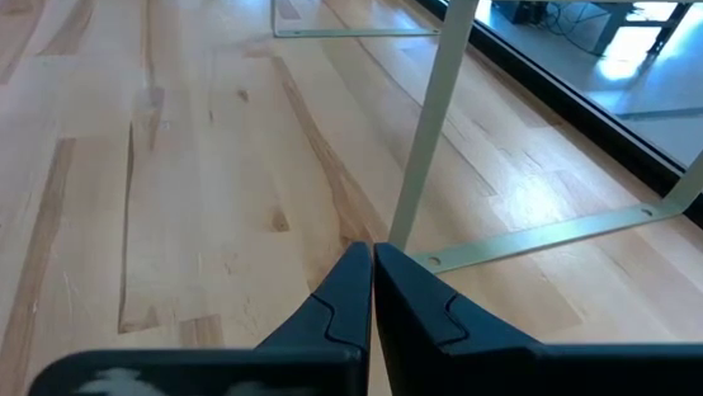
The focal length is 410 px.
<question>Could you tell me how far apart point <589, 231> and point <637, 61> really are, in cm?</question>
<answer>About 323.9 centimeters, straight-line.</answer>
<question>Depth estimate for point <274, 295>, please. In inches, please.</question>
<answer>I'd say 8.0 inches.</answer>
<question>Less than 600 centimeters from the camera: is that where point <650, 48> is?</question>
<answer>Yes.</answer>
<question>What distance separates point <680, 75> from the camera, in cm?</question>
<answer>I'd say 270.3 centimeters.</answer>
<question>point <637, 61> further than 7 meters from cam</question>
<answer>No.</answer>
